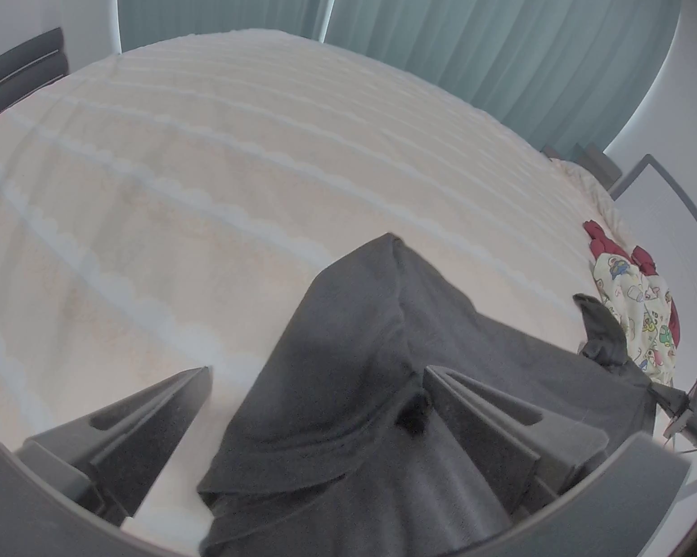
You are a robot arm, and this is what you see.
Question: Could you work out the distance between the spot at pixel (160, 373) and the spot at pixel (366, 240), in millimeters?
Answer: about 141 mm

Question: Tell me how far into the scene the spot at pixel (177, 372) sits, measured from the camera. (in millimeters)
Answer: about 82 mm

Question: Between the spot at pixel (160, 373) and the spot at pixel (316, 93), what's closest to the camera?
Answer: the spot at pixel (160, 373)

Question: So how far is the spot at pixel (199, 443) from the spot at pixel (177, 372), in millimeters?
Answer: about 32 mm

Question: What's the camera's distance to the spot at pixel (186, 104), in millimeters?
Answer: about 180 mm

